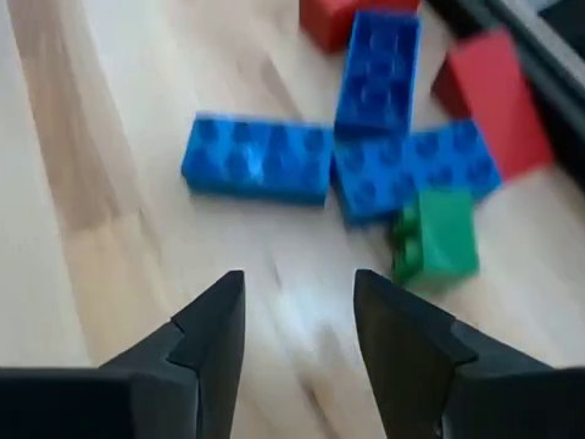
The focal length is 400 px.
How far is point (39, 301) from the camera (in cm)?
17.2
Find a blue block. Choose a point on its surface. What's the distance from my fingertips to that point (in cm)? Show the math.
Where the fingertips would meet: pixel (298, 288), depth ≈ 10.9 cm
Blue block: pixel (389, 166), depth ≈ 16.1 cm
Ahead = object depth − fingertip depth = 16.1 − 10.9 = 5.2 cm
Right of the fingertips ≈ 4.2 cm
Down from the fingertips ≈ -4.1 cm
Straight-line distance = √(ahead² + right² + down²) = √(5.2² + 4.2² + (-4.1)²) = 7.8 cm
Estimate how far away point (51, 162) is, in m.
0.198
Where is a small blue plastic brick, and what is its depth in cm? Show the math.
Pixel: (252, 159)
Opposite edges: (187, 152), (330, 166)
Apparent size = √((330 − 187)² + (166 − 152)²) = 144 px
Actual size ≈ 6.2 cm
Depth = focal length × actual size / apparent size = 400 × 6.2 / 144 = 17.2 cm
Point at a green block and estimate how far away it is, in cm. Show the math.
Pixel: (434, 257)
Opposite edges: (433, 190), (436, 289)
Apparent size = √((436 − 433)² + (289 − 190)²) = 99 px
Actual size ≈ 3.7 cm
Depth = focal length × actual size / apparent size = 400 × 3.7 / 99 = 14.9 cm
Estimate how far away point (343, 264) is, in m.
0.169
